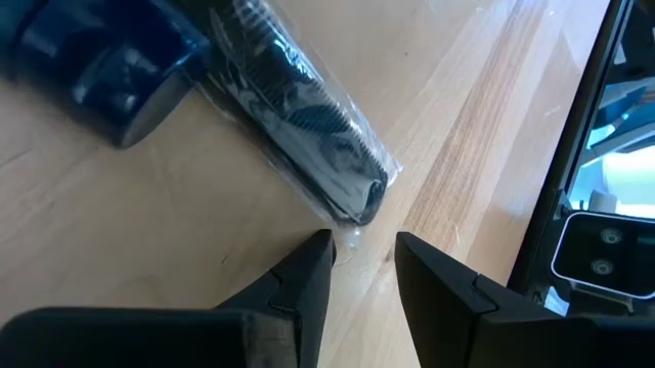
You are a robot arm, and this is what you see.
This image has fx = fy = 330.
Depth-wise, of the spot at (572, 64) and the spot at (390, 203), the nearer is the spot at (390, 203).
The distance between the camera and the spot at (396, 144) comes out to 0.129 m.
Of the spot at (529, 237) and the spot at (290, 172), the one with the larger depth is the spot at (529, 237).
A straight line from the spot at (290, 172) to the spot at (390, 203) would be 0.045 m long.
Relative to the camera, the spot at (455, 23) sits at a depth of 0.145 m.
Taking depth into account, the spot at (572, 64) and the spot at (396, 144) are 0.166 m apart.
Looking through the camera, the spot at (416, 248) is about 0.090 m away.
